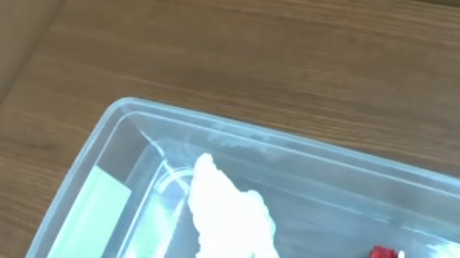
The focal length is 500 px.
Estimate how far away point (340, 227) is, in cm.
42.0
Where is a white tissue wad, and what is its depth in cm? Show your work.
Location: (232, 218)
Opposite edges: (194, 224), (274, 229)
Size in the image = sqrt((274 - 194)^2 + (229 - 224)^2) = 80 px
Actual size: about 6.4 cm
Distance from the camera = focal length * actual size / size in the image = 500 * 6.4 / 80 = 40.0 cm
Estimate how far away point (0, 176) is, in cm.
53.5
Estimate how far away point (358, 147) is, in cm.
45.6
